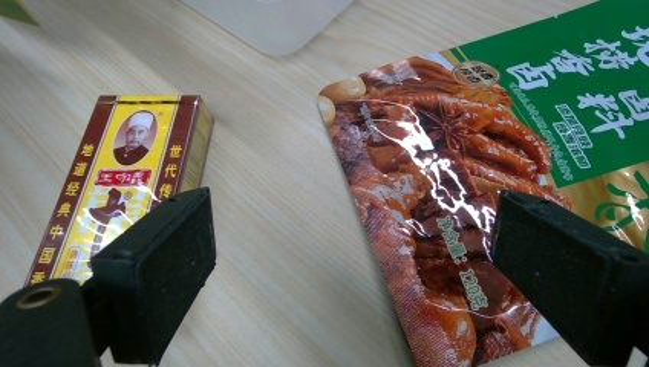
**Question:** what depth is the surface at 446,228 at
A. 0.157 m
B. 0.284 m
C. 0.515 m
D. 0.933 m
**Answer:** A

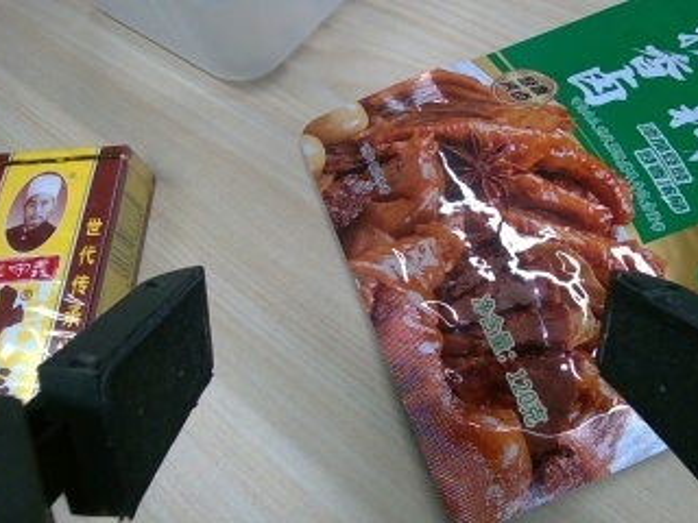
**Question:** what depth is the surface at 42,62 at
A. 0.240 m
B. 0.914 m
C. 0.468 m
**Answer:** A

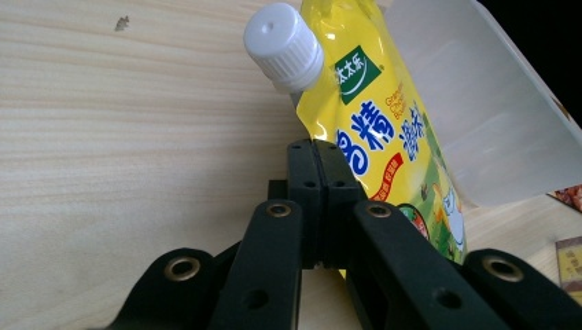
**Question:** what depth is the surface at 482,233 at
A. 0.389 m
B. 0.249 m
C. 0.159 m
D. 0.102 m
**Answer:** B

